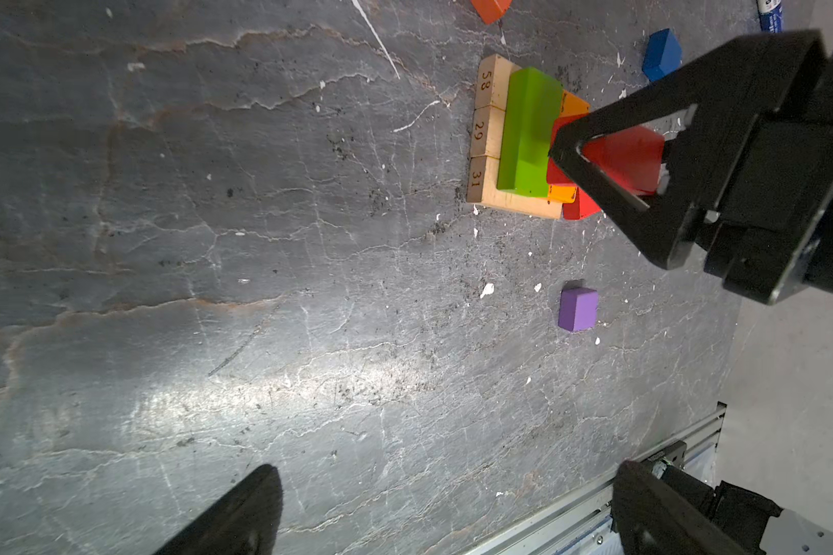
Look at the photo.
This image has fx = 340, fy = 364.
Is the robot hand farther right than the purple cube at (580, 300)?
No
Considering only straight-line distance, is the blue cube at (662, 60) more than 56 cm from the gripper's fingertips?
No
If the blue cube at (662, 60) were slid to the purple cube at (580, 300), which way would it move in the image, down or up?
down
